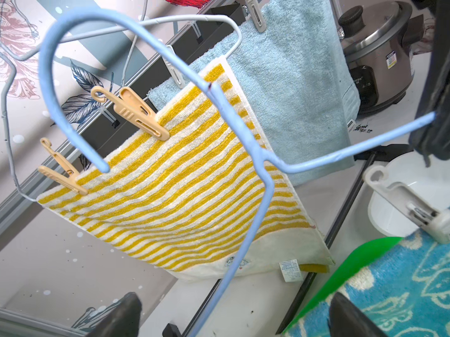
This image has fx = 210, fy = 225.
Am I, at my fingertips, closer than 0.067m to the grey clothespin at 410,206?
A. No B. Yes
A.
